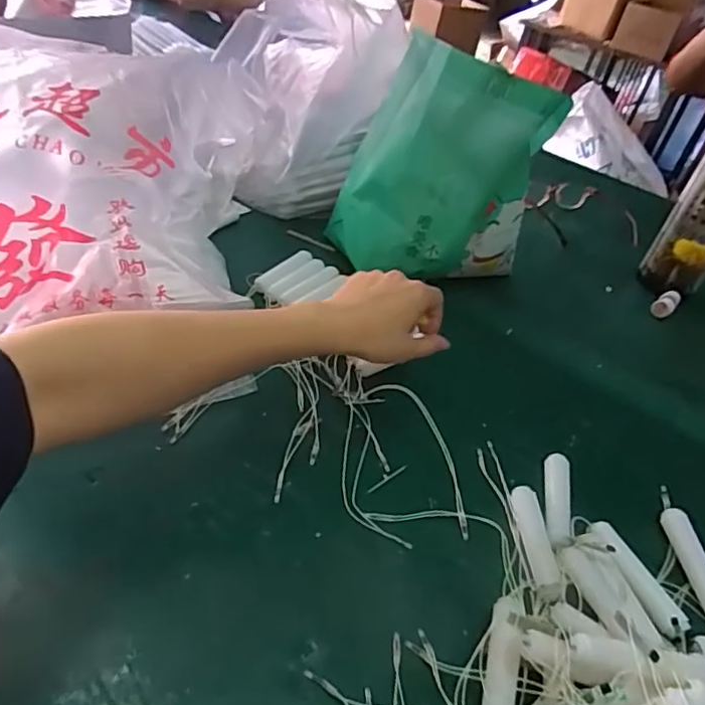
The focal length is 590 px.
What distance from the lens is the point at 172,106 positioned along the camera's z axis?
491mm

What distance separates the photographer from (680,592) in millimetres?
431

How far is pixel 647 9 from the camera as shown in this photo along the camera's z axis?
215.0 centimetres

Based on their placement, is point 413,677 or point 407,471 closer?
point 413,677

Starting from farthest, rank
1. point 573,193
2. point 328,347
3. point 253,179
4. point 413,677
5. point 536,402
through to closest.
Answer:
point 573,193
point 253,179
point 536,402
point 328,347
point 413,677

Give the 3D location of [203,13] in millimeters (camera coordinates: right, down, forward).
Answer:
(-349, -788, 1425)

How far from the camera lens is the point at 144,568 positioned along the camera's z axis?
0.370 metres

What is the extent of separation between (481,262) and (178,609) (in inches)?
20.02

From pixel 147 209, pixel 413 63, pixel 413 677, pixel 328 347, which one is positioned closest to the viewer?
pixel 413 677

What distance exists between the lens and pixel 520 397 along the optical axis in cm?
58.3

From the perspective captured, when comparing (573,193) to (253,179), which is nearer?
(253,179)

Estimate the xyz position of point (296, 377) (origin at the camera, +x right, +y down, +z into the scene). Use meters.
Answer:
(-0.052, 0.024, 0.541)

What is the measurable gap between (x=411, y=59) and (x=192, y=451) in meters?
0.472

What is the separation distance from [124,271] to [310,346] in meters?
0.174

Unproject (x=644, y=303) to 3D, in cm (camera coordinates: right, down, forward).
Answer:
(37.5, -6.2, 77.5)

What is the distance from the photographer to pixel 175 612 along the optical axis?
35.3 cm

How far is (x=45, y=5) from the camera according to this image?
900 millimetres

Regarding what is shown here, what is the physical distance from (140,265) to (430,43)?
1.212ft

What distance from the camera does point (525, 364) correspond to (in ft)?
2.062

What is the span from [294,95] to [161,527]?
1.790 ft

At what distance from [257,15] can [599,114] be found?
1.567m

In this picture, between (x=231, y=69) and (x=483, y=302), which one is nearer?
(x=231, y=69)

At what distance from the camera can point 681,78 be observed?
113.6 centimetres
